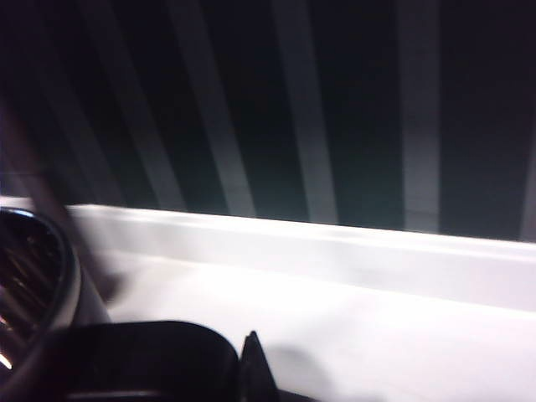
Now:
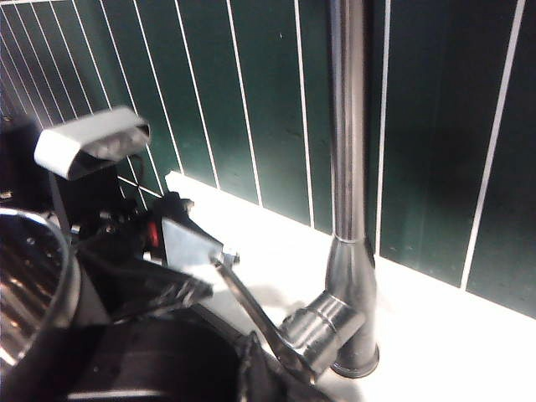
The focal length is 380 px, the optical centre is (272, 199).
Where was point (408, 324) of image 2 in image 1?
[149, 260]
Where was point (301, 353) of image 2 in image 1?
out of view
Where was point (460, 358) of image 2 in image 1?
[184, 271]
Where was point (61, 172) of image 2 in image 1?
out of view
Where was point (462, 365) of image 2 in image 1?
[185, 275]
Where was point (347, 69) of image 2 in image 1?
out of view
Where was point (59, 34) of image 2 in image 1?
out of view
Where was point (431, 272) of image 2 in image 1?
[145, 205]
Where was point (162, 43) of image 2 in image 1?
out of view
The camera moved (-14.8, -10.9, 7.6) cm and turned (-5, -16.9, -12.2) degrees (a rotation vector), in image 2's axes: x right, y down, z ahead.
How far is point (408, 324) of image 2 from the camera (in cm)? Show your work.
Same point in image 1: (149, 260)
Lens distortion: small
With the camera's turn undone = (149, 260) rotated by (5, 16.9, 12.2) degrees = (259, 210)
Shift in x = 259 - 408 = -149 px
Pixels from centre = 259 - 272 = -13 px
Depth = (focal length * move right - pixels from centre * move ahead) / shift = (380 * (-14.8) - (-13) * 7.6) / (-149) = (-5624 - (-98.8)) / (-149) = -5525.2 / (-149) = 37.1 cm
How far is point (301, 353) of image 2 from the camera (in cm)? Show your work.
Same point in image 1: out of view, so can't triangulate
Estimated depth ~ 25.7 cm
